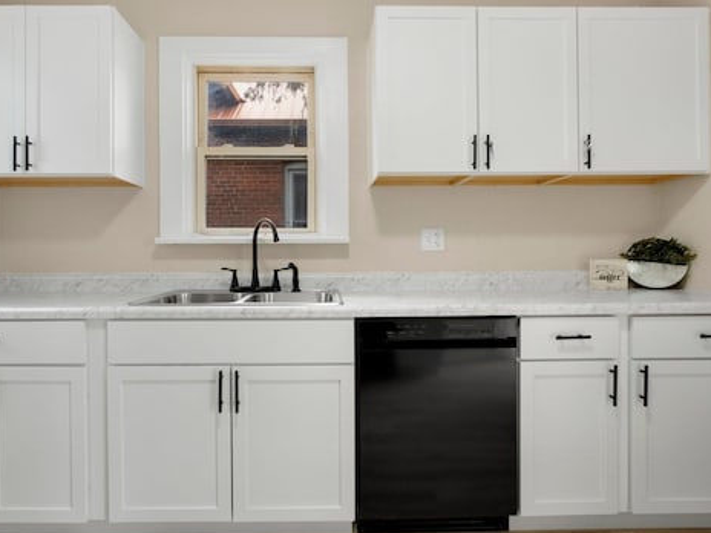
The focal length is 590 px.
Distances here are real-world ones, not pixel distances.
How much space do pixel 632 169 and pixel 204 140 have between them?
6.46ft

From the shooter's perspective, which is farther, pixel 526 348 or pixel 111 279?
pixel 111 279

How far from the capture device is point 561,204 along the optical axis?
9.79ft

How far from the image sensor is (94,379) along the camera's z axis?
2123 mm

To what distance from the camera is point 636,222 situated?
3.01 meters

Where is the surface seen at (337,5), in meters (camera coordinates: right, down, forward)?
(-0.09, -1.27, 2.87)

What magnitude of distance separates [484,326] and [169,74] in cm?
189

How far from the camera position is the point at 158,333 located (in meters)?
2.12

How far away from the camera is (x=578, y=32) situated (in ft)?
8.38

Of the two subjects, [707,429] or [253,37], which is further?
[253,37]

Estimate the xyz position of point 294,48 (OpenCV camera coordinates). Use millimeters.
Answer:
(-294, -1057, 2837)

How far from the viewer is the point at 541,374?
224 cm

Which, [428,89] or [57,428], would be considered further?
[428,89]

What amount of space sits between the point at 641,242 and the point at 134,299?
2303 mm

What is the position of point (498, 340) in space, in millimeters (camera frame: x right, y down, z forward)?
(524, 272, 2217)

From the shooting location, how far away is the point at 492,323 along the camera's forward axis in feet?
7.27

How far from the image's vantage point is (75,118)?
2.42m

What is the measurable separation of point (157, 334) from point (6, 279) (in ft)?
3.85

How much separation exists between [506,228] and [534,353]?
2.92 feet

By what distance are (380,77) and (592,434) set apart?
1635 millimetres

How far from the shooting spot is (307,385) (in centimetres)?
217
